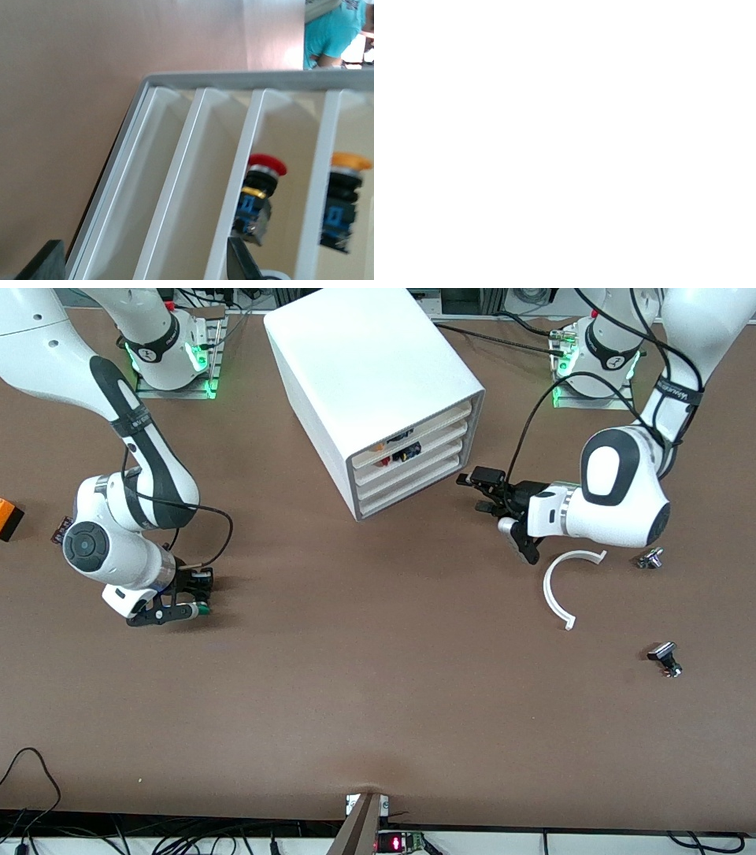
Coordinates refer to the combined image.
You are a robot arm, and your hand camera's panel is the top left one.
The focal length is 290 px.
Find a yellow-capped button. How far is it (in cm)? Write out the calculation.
Location: (345, 198)
Edge pixels: (329, 247), (353, 154)
Size in the image = √((353 − 329)² + (247 − 154)²) = 96 px
True size ≈ 7.8 cm
Depth = focal length × true size ÷ size in the image = 290 × 7.8 ÷ 96 = 23.6 cm
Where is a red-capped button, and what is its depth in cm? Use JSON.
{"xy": [259, 193], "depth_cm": 24.9}
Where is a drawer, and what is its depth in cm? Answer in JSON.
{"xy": [170, 201], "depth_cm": 28.6}
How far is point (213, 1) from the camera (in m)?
0.510
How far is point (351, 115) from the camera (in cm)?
25.6
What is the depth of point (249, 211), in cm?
24.5
